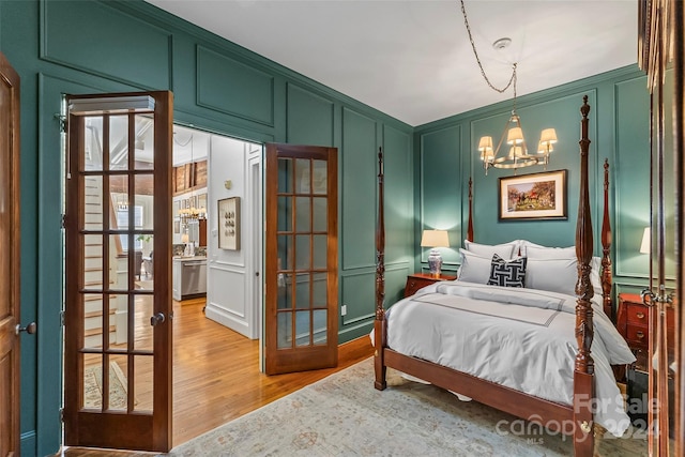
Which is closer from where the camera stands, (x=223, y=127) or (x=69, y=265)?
(x=69, y=265)

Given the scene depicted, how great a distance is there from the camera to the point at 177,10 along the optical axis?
7.73ft

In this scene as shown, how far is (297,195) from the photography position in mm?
3193

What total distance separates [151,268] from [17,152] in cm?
85

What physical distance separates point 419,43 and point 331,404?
3.10 m

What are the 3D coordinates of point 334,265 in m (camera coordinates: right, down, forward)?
(-0.08, 0.38, 3.23)

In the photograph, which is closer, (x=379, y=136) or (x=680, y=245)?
(x=680, y=245)

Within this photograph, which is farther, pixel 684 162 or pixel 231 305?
pixel 231 305

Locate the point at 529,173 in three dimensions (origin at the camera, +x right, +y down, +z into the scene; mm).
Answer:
(2297, -671, 3932)

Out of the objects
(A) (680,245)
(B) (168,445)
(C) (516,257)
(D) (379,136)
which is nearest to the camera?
(A) (680,245)

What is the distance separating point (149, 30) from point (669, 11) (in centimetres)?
284

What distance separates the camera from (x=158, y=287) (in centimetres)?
196

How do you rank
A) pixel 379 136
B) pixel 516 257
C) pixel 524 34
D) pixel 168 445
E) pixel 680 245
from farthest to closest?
pixel 379 136, pixel 516 257, pixel 524 34, pixel 168 445, pixel 680 245

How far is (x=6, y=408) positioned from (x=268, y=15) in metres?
2.80

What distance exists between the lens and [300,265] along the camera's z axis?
322cm

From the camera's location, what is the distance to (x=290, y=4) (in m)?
2.32

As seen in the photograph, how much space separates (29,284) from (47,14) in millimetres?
1599

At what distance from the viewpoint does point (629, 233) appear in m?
3.23

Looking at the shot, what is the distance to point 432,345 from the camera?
2439 millimetres

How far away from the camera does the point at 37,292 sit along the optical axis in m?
1.88

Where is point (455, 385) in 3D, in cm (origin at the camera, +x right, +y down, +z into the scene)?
(81, 113, 230)

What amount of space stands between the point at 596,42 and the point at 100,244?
422cm

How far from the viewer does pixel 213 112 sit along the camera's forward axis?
2.66 metres
